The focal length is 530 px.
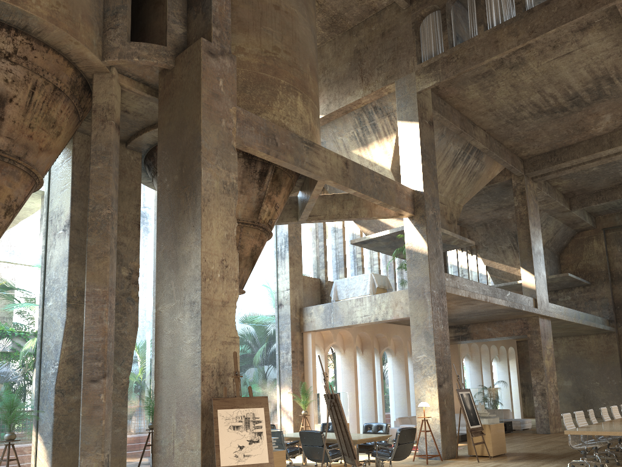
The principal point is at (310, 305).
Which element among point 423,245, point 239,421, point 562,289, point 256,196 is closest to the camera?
point 239,421

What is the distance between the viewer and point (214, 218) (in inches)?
281

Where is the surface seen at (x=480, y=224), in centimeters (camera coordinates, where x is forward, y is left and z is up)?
(2405, -765, 368)

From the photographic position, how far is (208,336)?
6818 millimetres

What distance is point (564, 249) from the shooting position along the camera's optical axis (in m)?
26.3

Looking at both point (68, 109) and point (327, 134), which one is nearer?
point (68, 109)

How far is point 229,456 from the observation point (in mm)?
6215

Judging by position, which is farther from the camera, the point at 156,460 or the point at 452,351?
the point at 452,351

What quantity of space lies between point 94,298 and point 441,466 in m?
7.43

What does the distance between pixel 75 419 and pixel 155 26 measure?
288 inches

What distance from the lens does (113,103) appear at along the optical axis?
786 centimetres

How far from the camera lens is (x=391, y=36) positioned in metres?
13.9

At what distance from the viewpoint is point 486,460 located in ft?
38.1

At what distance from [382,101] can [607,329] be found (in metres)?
15.6

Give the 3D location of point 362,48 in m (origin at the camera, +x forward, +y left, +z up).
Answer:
(14.52, -1.41, 6.98)

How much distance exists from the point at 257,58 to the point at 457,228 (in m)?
16.4

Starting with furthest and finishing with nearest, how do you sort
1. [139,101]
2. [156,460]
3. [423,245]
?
[423,245] > [139,101] > [156,460]

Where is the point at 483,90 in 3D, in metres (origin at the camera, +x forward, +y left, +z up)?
(14.25, -4.60, 5.73)

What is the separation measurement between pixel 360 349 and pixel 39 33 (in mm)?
12972

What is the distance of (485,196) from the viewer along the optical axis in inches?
812

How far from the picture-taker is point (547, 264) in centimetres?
2489

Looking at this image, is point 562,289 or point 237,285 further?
point 562,289

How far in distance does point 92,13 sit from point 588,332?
2333 centimetres
